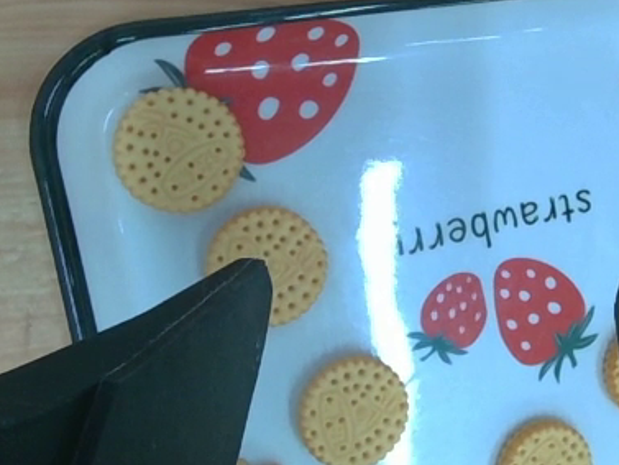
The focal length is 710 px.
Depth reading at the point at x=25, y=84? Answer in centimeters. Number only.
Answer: 28.4
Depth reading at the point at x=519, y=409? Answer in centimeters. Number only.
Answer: 33.0
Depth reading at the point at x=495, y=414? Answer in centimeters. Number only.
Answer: 32.7
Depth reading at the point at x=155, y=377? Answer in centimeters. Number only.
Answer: 10.0
